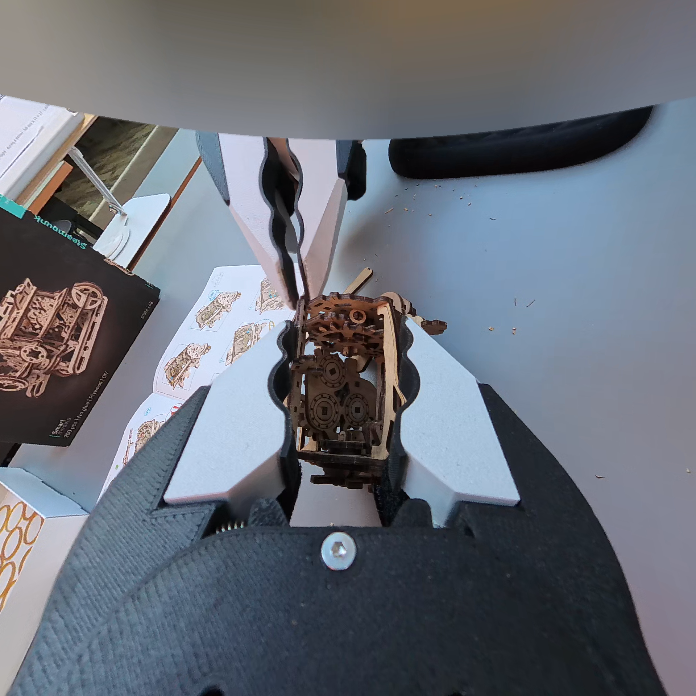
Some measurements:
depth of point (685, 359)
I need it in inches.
Estimated at 5.4 in.
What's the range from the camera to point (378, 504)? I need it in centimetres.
The camera is 16.7 cm from point (378, 504).
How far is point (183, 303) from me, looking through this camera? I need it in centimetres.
Depth: 33.7 cm.
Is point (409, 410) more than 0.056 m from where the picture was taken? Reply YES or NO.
YES
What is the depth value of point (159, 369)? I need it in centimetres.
29.1 cm or so.
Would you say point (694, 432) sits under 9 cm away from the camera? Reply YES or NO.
NO
